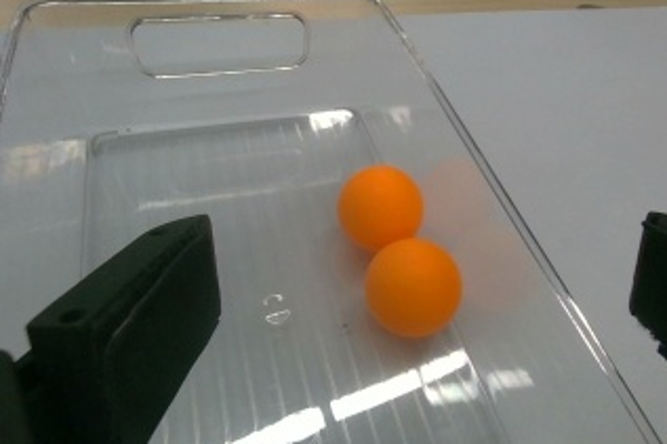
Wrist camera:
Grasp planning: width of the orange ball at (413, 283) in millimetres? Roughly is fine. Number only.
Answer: 37
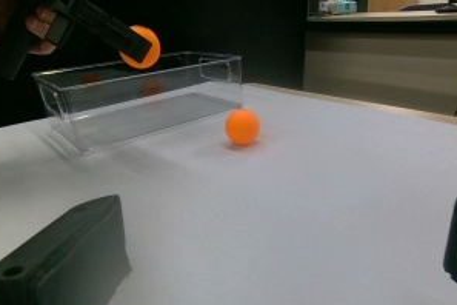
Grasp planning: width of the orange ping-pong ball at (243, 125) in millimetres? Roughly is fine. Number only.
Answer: 40
